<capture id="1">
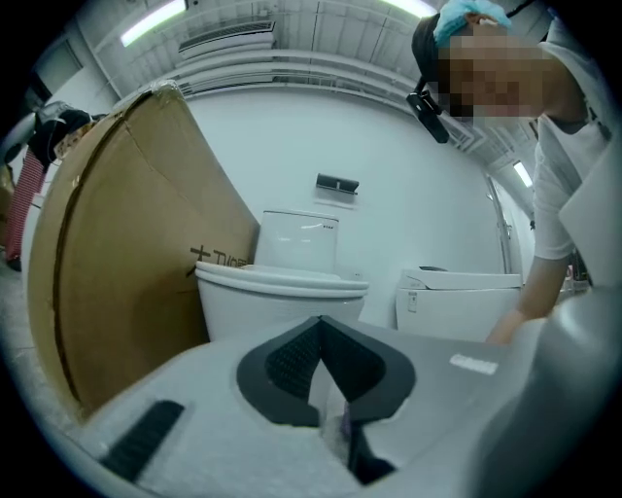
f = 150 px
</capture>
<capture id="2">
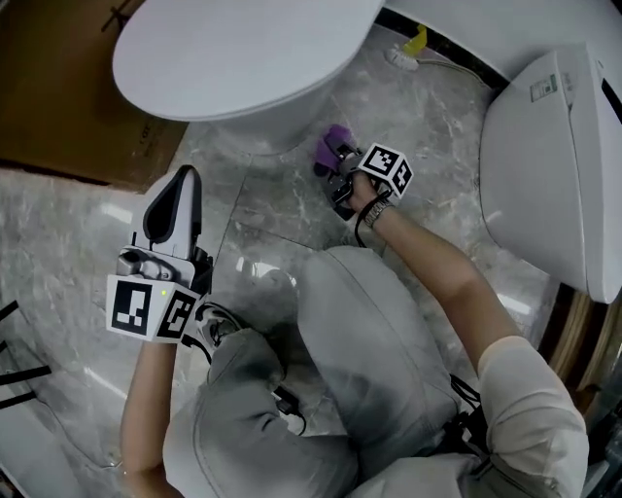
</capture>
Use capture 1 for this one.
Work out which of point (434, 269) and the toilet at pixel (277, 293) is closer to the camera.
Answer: The toilet at pixel (277, 293).
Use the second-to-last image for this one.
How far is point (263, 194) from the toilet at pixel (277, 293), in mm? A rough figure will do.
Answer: Roughly 957 mm.
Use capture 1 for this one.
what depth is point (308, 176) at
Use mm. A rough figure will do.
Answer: Roughly 1032 mm.
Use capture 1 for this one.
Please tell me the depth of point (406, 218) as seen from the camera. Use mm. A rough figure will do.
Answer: Roughly 1062 mm.
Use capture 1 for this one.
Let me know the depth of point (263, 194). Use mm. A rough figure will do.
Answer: Roughly 958 mm.
